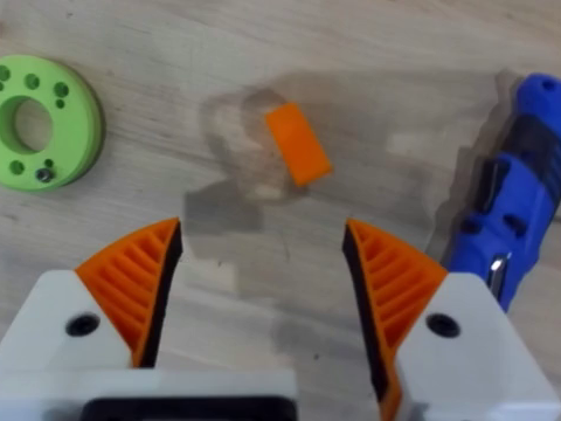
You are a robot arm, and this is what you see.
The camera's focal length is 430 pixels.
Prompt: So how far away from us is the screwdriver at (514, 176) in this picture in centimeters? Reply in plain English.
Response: The camera sees the screwdriver at (514, 176) at a depth of 27.6 centimeters.

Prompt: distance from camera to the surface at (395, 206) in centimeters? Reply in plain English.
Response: The range from the camera to the surface at (395, 206) is 31.3 centimeters.

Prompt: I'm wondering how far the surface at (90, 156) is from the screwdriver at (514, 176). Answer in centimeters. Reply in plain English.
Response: In the real scene, the screwdriver at (514, 176) and the surface at (90, 156) are separated by 27.2 centimeters, point to point.

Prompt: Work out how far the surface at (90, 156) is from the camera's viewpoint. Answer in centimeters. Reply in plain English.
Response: From where the picture was taken, the surface at (90, 156) is about 27.7 centimeters away.

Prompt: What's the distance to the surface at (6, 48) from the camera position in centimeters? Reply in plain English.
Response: The depth of the surface at (6, 48) is 26.8 centimeters.

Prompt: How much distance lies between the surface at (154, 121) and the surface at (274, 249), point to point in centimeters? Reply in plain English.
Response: Taking depth into account, the surface at (154, 121) and the surface at (274, 249) are 12.5 centimeters apart.

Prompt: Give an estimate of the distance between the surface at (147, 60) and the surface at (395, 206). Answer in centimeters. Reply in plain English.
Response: Straight-line distance, the surface at (147, 60) to the surface at (395, 206): 19.9 centimeters.

